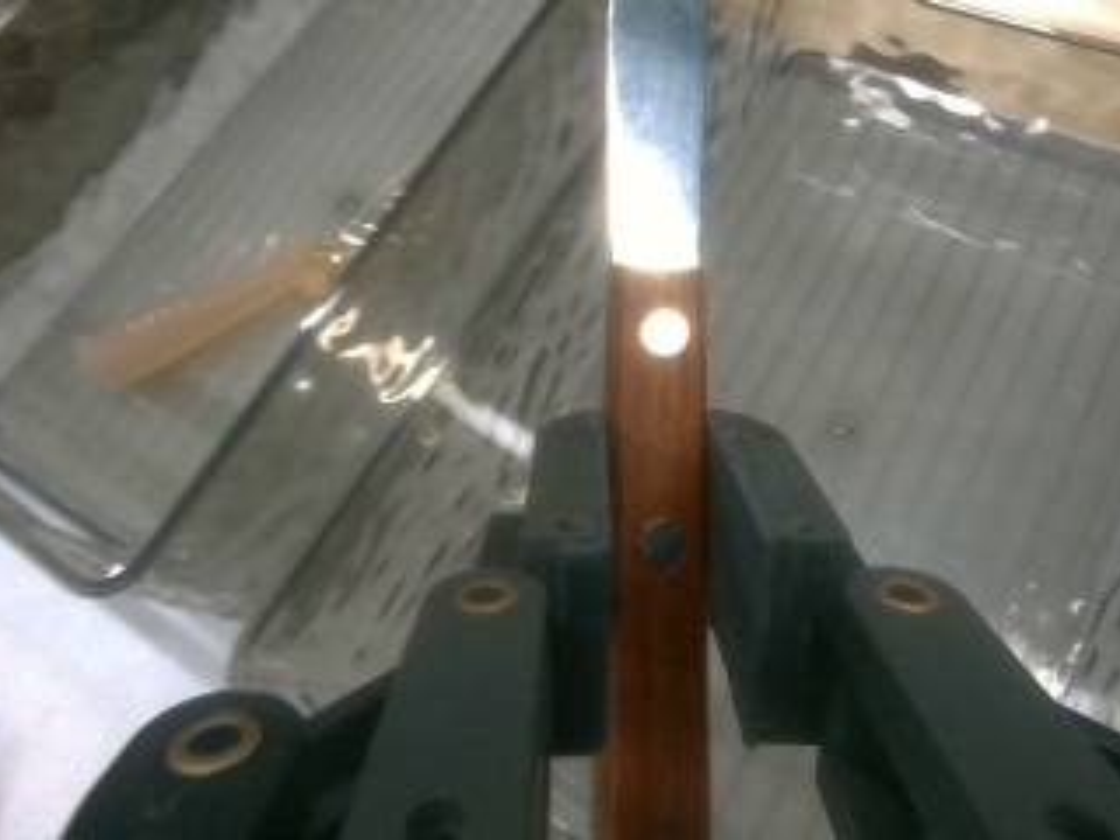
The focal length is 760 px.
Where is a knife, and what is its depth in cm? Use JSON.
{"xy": [652, 778], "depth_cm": 8.2}
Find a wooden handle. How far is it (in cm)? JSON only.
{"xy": [127, 351], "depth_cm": 24.2}
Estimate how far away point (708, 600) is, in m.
0.086
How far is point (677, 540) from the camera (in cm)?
8.6
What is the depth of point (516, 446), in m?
0.229
